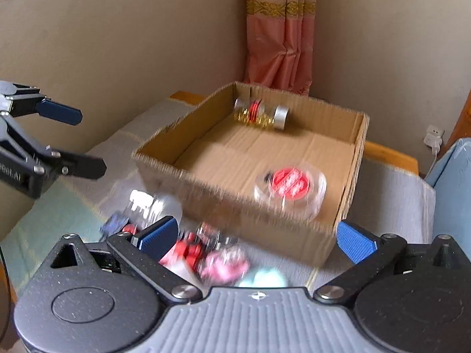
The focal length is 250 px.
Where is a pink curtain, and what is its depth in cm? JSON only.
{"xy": [283, 23], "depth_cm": 70.5}
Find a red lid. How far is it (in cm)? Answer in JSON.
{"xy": [290, 187], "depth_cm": 27.2}
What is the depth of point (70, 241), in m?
0.072
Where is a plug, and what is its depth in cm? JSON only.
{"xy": [432, 135], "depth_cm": 93.3}
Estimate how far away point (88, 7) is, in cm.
31.3
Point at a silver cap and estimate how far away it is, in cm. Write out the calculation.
Pixel: (280, 117)
Edges: (277, 128), (282, 105)
Size in the image = sqrt((282 - 277)^2 + (128 - 105)^2) = 24 px
True size ≈ 4.0 cm
Depth = focal length * true size / size in the image = 250 * 4.0 / 24 = 41.7 cm
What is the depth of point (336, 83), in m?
1.057
